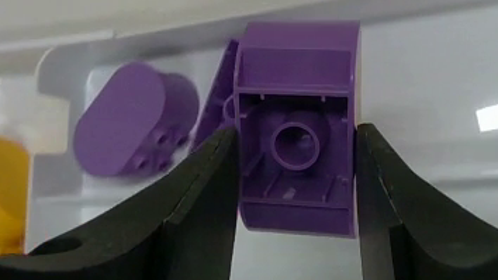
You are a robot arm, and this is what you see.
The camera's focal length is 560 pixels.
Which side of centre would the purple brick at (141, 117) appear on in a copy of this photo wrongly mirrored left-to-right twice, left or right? left
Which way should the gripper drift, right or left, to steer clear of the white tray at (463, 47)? left
